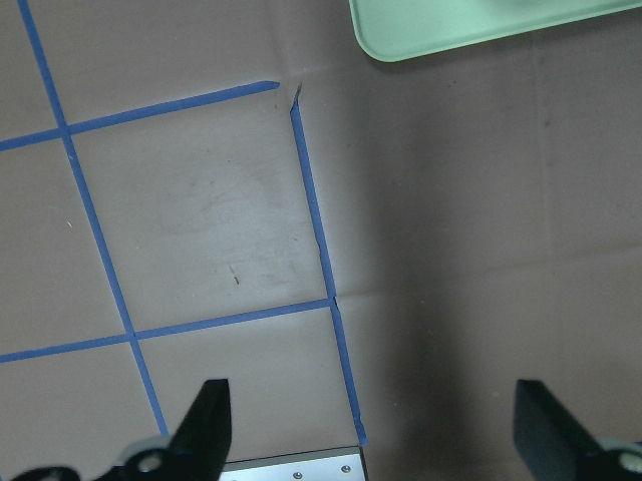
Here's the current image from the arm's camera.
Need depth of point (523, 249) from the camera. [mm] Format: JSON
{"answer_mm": 498}
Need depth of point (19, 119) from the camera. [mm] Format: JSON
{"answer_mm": 479}
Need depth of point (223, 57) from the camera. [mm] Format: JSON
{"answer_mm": 457}
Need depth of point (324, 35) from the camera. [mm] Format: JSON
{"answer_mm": 449}
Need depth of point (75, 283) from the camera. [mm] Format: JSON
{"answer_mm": 526}
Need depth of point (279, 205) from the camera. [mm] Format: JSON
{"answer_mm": 494}
